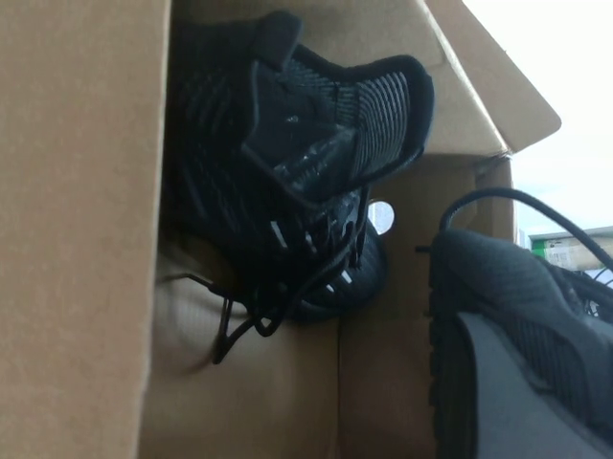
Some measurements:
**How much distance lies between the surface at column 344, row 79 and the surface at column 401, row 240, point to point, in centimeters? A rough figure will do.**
18

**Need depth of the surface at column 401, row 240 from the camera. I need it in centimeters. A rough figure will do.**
41

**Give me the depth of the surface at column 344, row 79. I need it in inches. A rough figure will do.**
10

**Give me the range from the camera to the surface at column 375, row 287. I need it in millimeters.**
370

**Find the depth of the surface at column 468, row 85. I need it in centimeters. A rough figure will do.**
30

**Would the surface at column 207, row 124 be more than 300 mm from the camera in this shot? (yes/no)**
no

